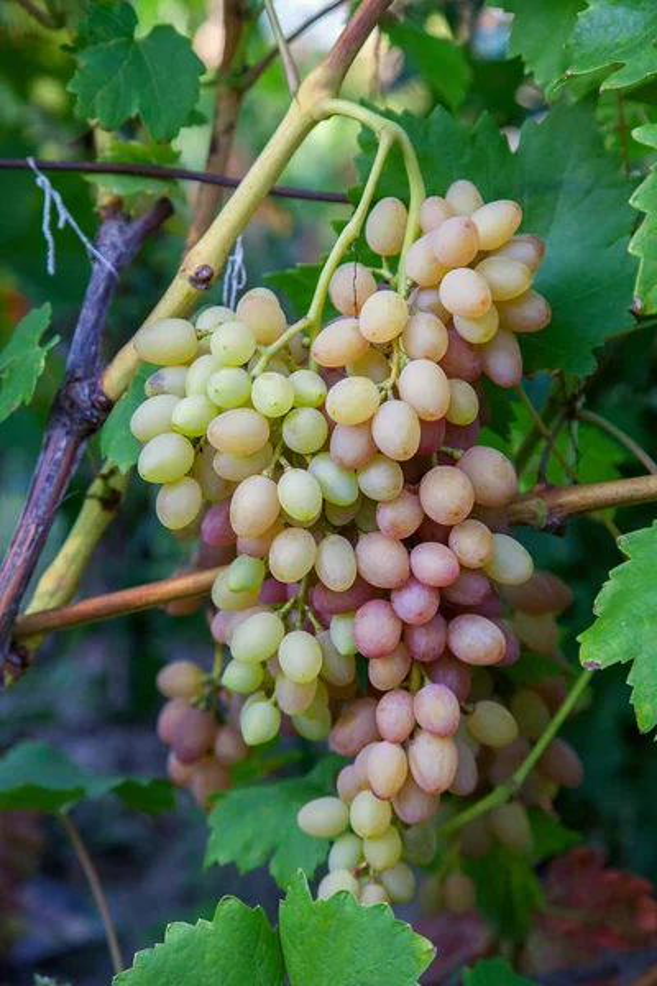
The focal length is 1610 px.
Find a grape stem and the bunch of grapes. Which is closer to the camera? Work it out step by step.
Grape stem: pixel (524, 766), depth ≈ 72.1 cm
Bunch of grapes: pixel (363, 536), depth ≈ 62.5 cm
Compare the depths: 62.5 < 72.1
Closer to the camera: bunch of grapes
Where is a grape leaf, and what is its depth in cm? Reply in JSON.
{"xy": [551, 209], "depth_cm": 71.7}
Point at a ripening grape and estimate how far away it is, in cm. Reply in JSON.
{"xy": [386, 227], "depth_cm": 64.4}
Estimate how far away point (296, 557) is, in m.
0.613
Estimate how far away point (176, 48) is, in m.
0.757
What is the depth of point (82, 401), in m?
0.698
